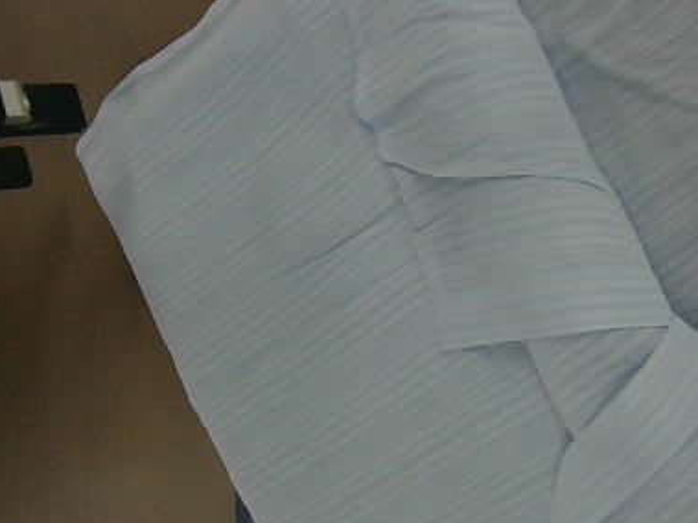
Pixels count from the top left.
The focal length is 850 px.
Tell me the distance from the camera to the spot at pixel (488, 131).
[a] 14.1 inches
[b] 21.0 inches
Answer: a
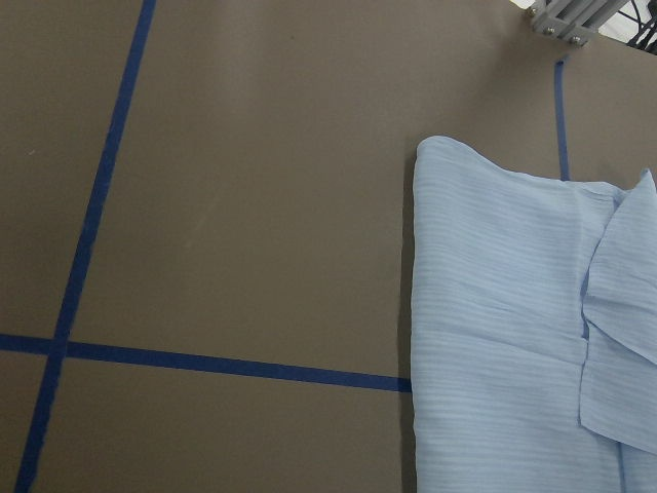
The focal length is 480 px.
Tell me the distance from the camera to the spot at pixel (198, 71).
[a] 30.4 inches
[b] 64.7 inches
[c] 14.2 inches
[d] 138.0 inches
Answer: c
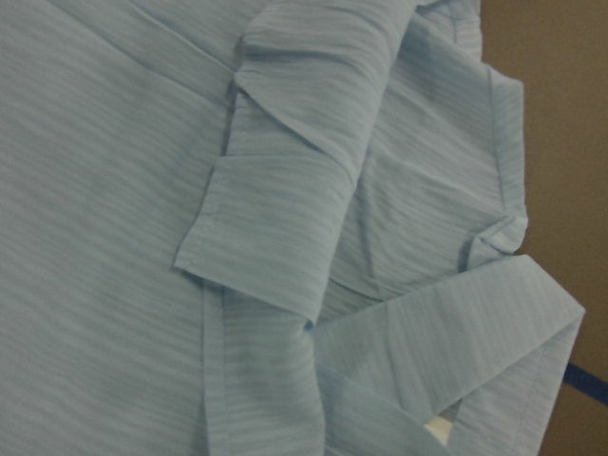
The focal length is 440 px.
Tell me the distance from the camera to the spot at pixel (343, 323).
[a] 12.3 inches
[b] 32.5 inches
[c] 20.0 inches
[d] 7.6 inches
Answer: d
